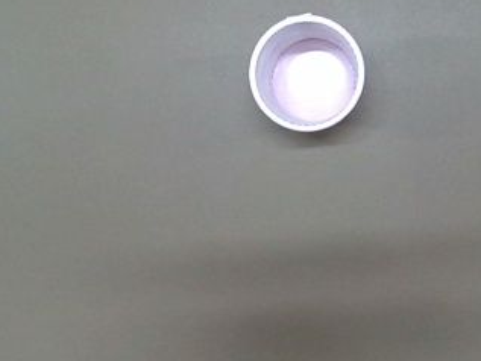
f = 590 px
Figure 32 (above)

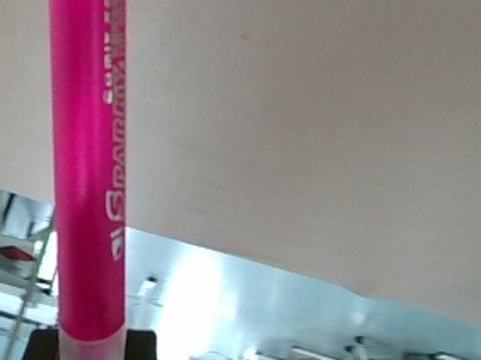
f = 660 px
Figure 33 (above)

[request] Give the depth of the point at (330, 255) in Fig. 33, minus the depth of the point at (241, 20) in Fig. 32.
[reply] 176mm
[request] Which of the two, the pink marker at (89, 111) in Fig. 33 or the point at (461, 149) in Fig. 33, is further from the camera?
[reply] The point at (461, 149) in Fig. 33
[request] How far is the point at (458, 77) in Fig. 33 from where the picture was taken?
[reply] 372mm
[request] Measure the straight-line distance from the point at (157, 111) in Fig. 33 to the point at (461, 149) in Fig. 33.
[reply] 204mm
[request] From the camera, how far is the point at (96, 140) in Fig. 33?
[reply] 122mm
